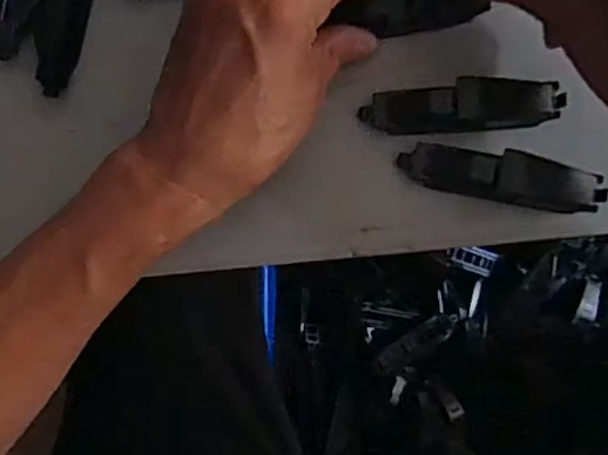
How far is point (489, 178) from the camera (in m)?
0.279
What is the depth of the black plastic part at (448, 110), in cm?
28.6
